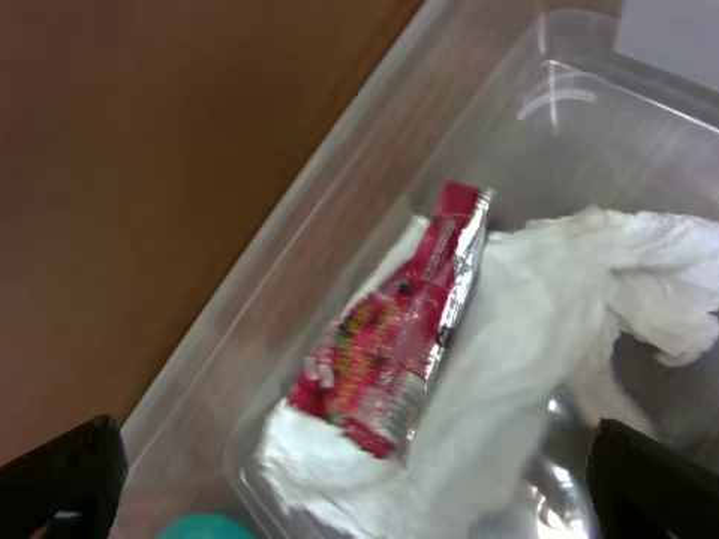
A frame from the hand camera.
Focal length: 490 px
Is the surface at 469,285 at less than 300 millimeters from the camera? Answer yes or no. Yes.
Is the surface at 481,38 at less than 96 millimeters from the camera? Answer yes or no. No.
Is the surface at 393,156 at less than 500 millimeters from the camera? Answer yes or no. Yes.
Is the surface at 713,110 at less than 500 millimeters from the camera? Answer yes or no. Yes.
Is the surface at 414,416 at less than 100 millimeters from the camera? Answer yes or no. No.
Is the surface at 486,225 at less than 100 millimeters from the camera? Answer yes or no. No.
